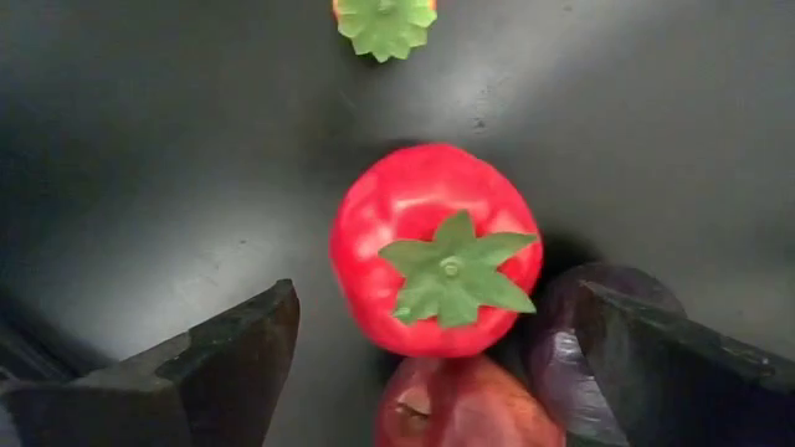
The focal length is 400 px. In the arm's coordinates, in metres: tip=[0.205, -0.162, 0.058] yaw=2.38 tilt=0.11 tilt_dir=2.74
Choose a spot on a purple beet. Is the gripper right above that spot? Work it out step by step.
Purple beet: pixel (559, 371)
Spot straight below the gripper: (438, 297)
Offset right in the picture: about 0.044 m
Offset up in the picture: about -0.035 m
Picture right, in the arm's axes = (cos(yaw), sin(yaw)) = (cos(2.38), sin(2.38)) = (-0.724, 0.690)
Picture up, in the arm's axes = (-sin(yaw), cos(yaw)) = (-0.690, -0.724)
Move = offset right * picture right + offset up * picture up = 0.044 * (-0.724, 0.690) + (-0.035) * (-0.690, -0.724) = (-0.008, 0.056) m
Goal = tip + move = (0.205, -0.162) + (-0.008, 0.056) = (0.197, -0.106) m
Length of the move = sqrt((-0.008)^2 + 0.056^2) = 0.057 m
Lined up (within 0.02 m)? 0.057 >= 0.02, so no
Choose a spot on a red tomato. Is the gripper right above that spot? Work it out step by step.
Red tomato: pixel (429, 181)
Spot straight below the gripper: (438, 297)
Offset right in the picture: about -0.001 m
Offset up in the picture: about 0.030 m
Picture right, in the arm's axes = (cos(yaw), sin(yaw)) = (cos(2.38), sin(2.38)) = (-0.724, 0.690)
Picture up, in the arm's axes = (-sin(yaw), cos(yaw)) = (-0.690, -0.724)
Move = offset right * picture right + offset up * picture up = -0.001 * (-0.724, 0.690) + 0.030 * (-0.690, -0.724) = (-0.020, -0.022) m
Goal = tip + move = (0.205, -0.162) + (-0.020, -0.022) = (0.185, -0.184) m
Length of the move = sqrt((-0.020)^2 + (-0.022)^2) = 0.030 m
Lined up (within 0.02 m)? 0.030 >= 0.02, so no
